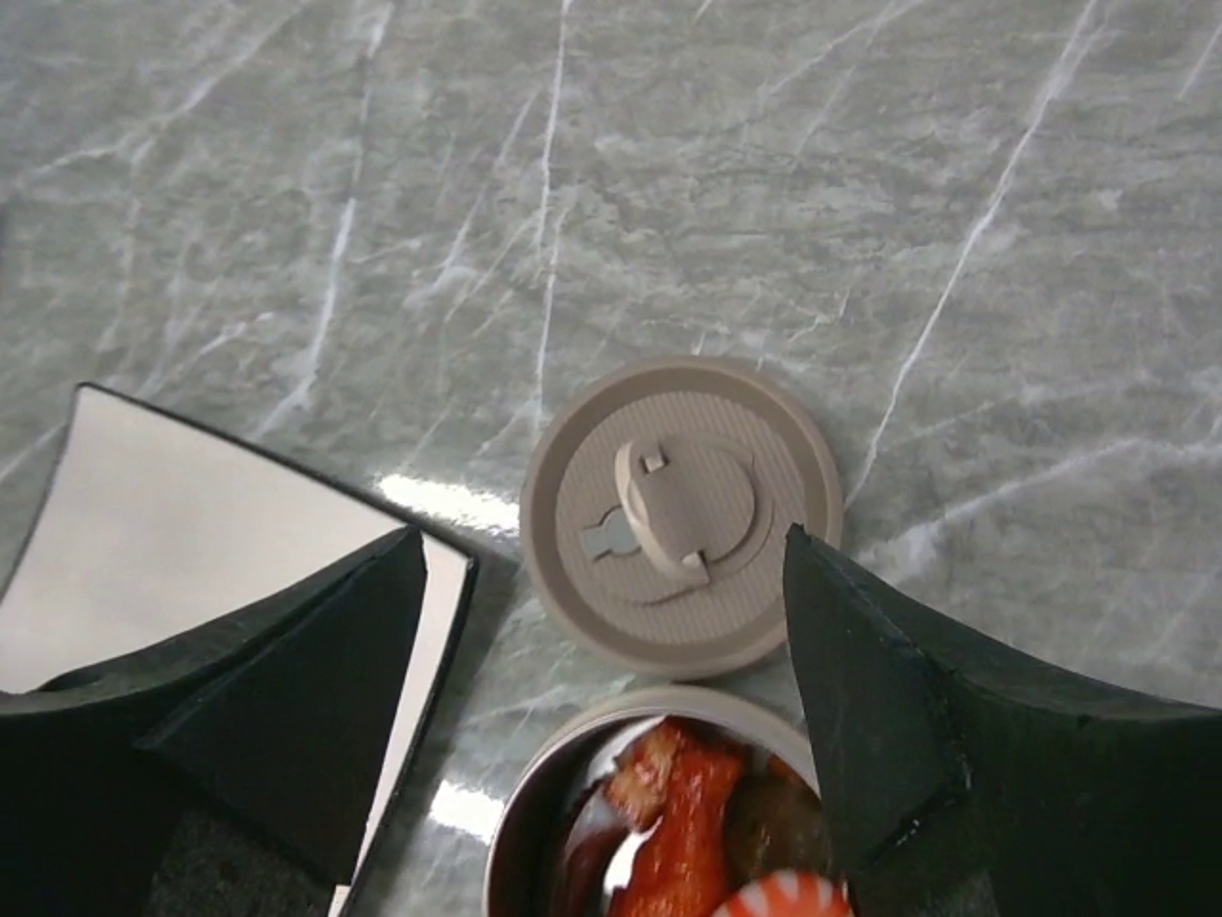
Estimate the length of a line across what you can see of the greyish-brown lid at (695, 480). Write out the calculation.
Physical size ≈ 11.2 cm
Endpoints: (600, 652), (755, 373)
Apparent size = √((755 − 600)² + (652 − 373)²) = 319 px
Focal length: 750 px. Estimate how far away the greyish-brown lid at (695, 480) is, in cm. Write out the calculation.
Depth = focal length × physical size ÷ apparent size = 750 × 11.2 ÷ 319 = 26.3 cm
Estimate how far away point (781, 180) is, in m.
0.301
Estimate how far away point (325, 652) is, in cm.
10.1
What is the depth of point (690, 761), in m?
0.215
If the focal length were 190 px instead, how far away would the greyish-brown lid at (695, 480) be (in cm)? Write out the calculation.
Depth = focal length × physical size ÷ apparent size = 190 × 11.2 ÷ 319 = 6.7 cm
